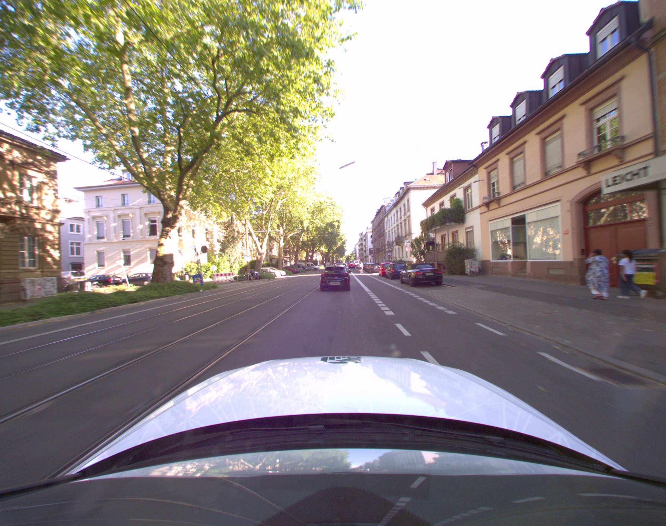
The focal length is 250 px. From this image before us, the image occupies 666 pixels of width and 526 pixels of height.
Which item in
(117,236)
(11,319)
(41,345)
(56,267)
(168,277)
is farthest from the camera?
(117,236)

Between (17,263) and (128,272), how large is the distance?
53.3ft

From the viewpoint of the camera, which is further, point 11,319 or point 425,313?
point 11,319

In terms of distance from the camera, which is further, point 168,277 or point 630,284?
point 168,277

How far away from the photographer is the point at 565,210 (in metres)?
11.5

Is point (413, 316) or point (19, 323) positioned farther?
point (19, 323)

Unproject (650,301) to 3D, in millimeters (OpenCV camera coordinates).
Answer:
(8391, 1071, 6675)

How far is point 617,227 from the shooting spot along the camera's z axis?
959cm

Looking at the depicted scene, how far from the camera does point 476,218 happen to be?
1904 centimetres

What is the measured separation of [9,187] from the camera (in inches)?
641

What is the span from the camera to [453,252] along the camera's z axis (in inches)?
788

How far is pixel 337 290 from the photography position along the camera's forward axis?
14120 millimetres

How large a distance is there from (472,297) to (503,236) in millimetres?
8844

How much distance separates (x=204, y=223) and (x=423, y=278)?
36547 millimetres

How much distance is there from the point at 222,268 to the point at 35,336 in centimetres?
3100

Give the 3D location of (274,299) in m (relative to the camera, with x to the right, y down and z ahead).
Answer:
(-2.85, 1.69, 11.28)

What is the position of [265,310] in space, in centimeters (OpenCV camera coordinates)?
(-249, 165, 858)

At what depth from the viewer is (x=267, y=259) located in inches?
2767

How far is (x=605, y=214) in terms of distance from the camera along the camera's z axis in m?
11.0

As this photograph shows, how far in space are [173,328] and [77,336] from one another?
7.29ft

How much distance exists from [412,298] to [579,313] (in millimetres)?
5128

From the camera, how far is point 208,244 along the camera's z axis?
3995 cm

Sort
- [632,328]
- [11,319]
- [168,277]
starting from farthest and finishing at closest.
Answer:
[168,277] > [11,319] > [632,328]
